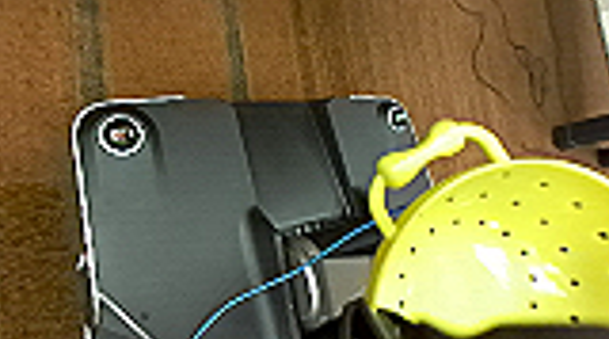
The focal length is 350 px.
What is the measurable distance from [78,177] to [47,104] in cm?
34.6

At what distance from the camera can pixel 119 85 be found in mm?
747

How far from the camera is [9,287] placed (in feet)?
1.958

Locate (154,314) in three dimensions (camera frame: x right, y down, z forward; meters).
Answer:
(-0.186, 0.180, 0.431)

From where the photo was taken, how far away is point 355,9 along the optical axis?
106.7 cm

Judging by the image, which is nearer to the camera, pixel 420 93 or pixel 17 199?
pixel 17 199

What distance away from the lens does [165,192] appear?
47.3 cm

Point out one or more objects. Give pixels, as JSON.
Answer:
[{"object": "yellow-green perforated bowl", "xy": [523, 245]}]

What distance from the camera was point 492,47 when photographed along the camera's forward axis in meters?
1.350

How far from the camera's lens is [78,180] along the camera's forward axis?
437 mm

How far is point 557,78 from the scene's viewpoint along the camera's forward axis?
1.580 metres

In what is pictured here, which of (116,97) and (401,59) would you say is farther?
(401,59)

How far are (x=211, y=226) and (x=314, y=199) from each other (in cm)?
20.5

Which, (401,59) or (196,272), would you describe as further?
(401,59)

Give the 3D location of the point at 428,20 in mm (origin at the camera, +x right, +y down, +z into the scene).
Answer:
(433, -521, 1201)

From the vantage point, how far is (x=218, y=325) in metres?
0.457

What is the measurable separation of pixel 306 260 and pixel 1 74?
670mm

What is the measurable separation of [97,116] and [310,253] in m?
0.337
